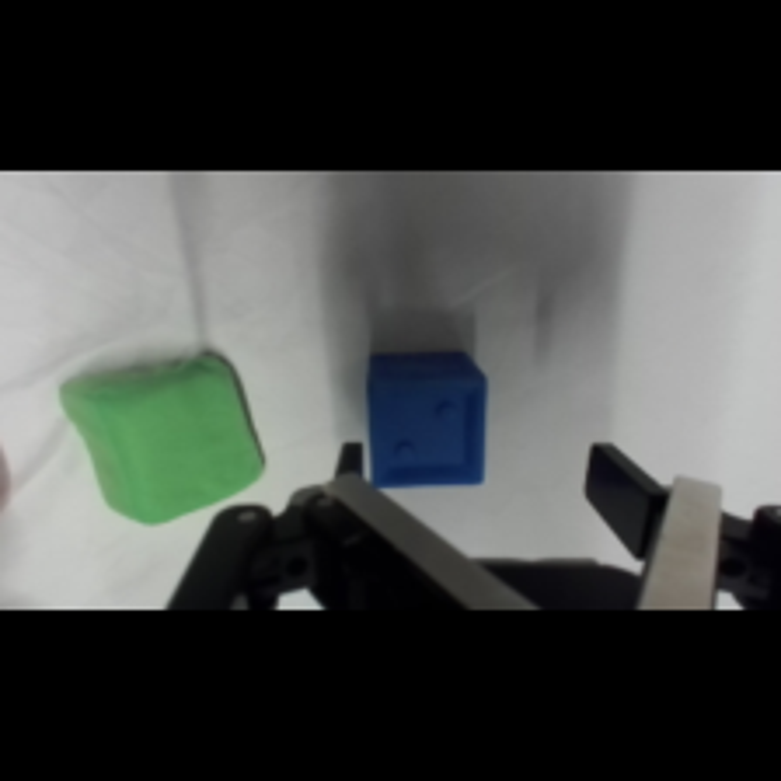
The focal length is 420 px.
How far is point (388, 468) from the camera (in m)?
0.19
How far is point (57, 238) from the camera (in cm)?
21.5
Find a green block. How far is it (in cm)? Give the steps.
Location: (165, 444)
Endpoints: (141, 371), (191, 509)
Span in the image = √((191 − 141)² + (509 − 371)²) = 147 px
Actual span ≈ 7.5 cm
Distance = focal length × actual span ÷ span in the image = 420 × 7.5 ÷ 147 = 21.4 cm
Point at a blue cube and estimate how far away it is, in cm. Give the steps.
Location: (427, 413)
Endpoints: (371, 420), (482, 420)
Span in the image = 482 − 371 = 111 px
Actual span ≈ 4.9 cm
Distance = focal length × actual span ÷ span in the image = 420 × 4.9 ÷ 111 = 18.5 cm
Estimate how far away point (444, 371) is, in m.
0.20
